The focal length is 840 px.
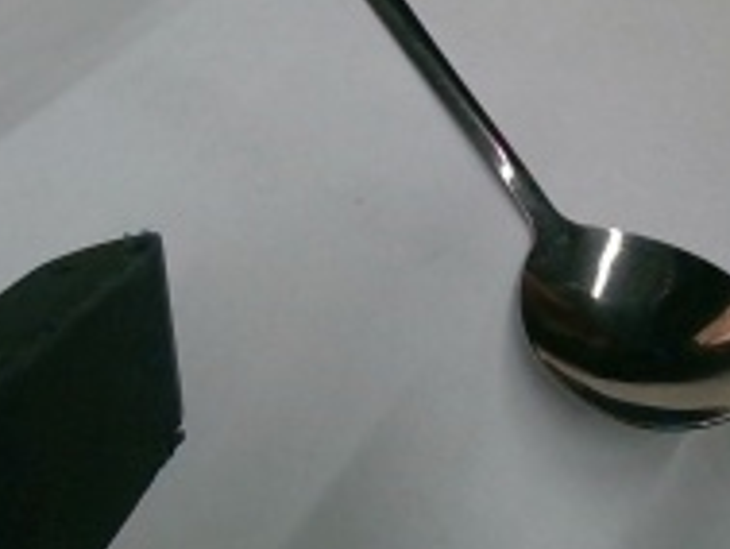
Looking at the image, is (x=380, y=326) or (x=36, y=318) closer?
(x=36, y=318)

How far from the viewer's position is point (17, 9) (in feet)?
0.619

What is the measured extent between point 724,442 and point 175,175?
0.357 feet

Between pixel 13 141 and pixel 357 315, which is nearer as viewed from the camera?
pixel 357 315

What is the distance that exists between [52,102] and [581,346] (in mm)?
113

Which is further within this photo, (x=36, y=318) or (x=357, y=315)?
(x=357, y=315)

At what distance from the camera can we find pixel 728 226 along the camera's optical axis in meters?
0.155

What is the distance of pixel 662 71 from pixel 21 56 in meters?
0.135

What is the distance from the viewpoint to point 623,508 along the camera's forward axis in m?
0.127

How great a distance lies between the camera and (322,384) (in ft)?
0.461

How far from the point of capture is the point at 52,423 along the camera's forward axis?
6.8 cm

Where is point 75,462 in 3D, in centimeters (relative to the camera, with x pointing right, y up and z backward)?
(-2.2, -1.4, -7.1)

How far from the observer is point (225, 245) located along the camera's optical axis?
15.5 cm

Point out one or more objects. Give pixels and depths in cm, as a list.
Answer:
- shiny metal spoon (654, 326): 12.9 cm

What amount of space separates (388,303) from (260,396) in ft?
0.085

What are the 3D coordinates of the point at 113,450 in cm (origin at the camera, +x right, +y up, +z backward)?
(-2.0, -1.4, -7.6)

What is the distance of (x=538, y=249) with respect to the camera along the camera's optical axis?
150mm

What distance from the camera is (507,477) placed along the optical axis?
13.1cm
